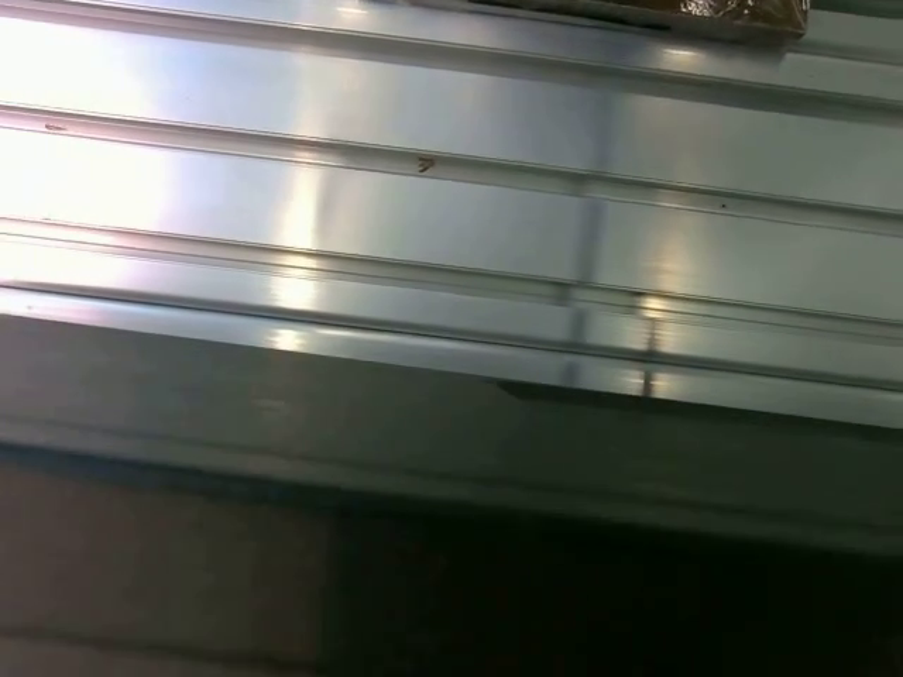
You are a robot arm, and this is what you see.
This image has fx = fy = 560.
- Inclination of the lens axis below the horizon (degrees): 87 deg
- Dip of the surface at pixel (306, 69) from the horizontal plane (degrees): 0 deg
